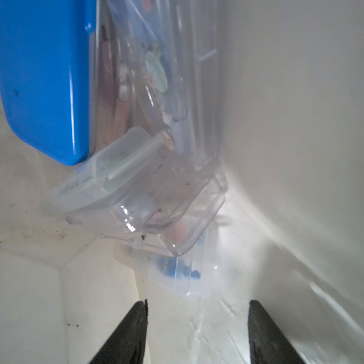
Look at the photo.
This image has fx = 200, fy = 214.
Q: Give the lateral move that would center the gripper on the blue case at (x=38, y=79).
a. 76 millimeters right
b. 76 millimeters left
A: b
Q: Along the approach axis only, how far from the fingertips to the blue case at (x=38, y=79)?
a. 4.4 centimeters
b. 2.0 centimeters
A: a
